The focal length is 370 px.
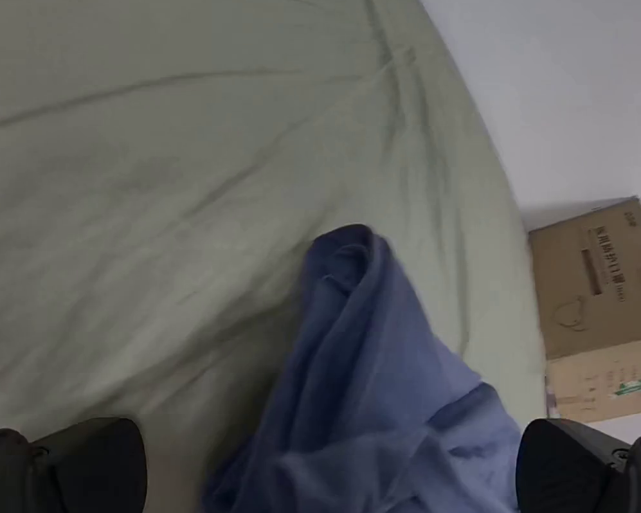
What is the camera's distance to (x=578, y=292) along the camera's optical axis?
98.2cm

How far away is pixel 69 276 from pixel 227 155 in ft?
0.28

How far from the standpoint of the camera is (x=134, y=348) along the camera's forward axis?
0.10 metres

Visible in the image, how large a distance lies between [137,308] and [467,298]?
0.35m

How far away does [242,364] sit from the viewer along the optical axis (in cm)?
12.8

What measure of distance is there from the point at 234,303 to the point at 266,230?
0.04 meters

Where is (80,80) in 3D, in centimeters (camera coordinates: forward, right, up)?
(10.0, -8.5, 6.1)

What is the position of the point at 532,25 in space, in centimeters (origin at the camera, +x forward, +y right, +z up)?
(81.8, 62.0, 68.7)

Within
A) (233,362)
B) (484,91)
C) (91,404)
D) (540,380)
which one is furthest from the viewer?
(484,91)

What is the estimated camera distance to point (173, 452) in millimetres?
97

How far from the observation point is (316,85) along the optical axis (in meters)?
0.23

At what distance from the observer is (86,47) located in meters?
0.10

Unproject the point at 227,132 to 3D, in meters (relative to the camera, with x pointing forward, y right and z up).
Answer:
(0.153, -0.042, 0.055)

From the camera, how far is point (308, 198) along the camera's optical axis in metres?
0.19

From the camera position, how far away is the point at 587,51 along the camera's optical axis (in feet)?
2.62

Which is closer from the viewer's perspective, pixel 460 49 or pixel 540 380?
pixel 540 380

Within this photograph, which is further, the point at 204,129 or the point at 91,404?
the point at 204,129

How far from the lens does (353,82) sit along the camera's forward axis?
0.920ft

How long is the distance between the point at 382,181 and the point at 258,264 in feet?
0.51

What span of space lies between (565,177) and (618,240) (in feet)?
0.99

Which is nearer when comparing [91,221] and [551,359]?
[91,221]

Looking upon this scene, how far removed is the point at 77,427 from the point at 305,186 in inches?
5.92

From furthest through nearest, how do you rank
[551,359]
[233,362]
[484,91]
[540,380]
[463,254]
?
[484,91], [551,359], [540,380], [463,254], [233,362]
